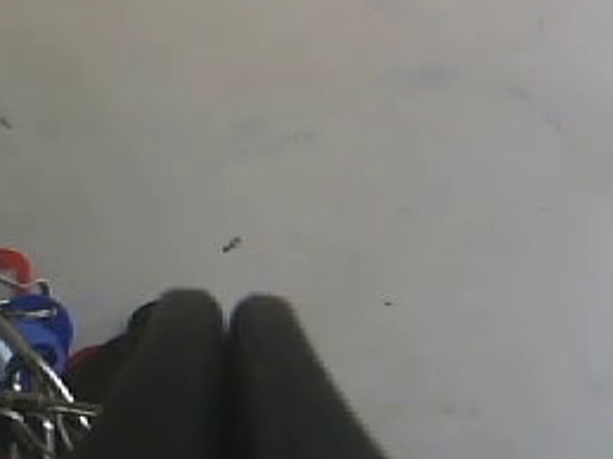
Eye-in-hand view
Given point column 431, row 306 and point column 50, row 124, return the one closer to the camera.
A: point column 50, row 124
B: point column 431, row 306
B
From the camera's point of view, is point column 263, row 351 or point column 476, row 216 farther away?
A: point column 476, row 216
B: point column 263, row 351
A
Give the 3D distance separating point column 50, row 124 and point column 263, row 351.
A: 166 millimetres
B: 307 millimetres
B
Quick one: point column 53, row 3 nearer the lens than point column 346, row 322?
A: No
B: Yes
A
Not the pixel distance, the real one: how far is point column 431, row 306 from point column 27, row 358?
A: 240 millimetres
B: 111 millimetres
B
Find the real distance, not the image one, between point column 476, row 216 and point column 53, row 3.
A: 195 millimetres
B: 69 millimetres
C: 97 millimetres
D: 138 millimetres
A
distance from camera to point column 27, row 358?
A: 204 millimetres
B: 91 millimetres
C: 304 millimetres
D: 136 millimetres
C
